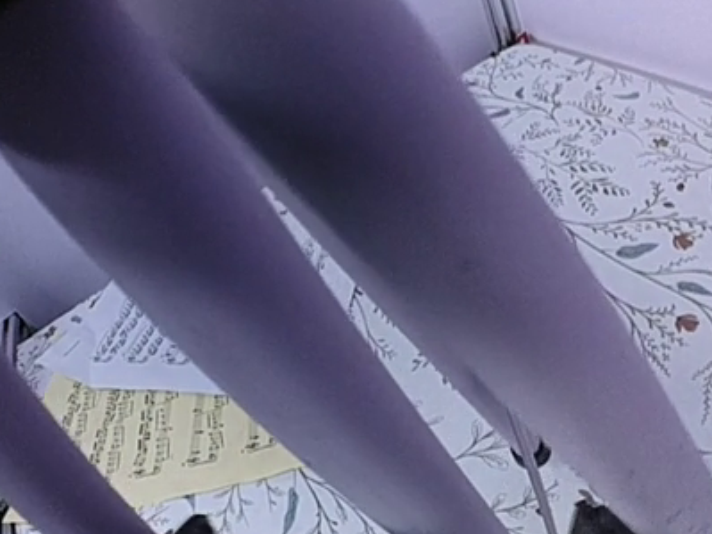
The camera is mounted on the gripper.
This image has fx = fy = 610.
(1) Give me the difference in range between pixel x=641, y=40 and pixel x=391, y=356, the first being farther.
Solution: approximately 16 centimeters
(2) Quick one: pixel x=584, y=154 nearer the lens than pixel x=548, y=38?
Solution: yep
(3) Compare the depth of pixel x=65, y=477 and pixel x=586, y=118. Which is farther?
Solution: pixel x=586, y=118
